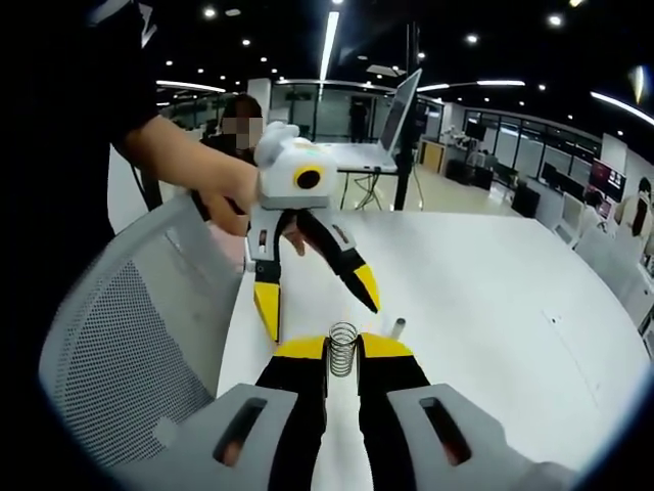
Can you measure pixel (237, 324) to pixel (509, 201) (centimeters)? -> Approx. 517.0 centimeters
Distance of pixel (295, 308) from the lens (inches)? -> Approx. 11.9 inches
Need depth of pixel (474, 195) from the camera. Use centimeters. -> Approx. 355.7 centimeters
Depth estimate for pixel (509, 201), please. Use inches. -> Approx. 138.6 inches
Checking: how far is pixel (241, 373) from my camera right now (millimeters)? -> Approx. 204 millimeters
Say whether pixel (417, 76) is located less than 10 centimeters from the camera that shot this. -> No
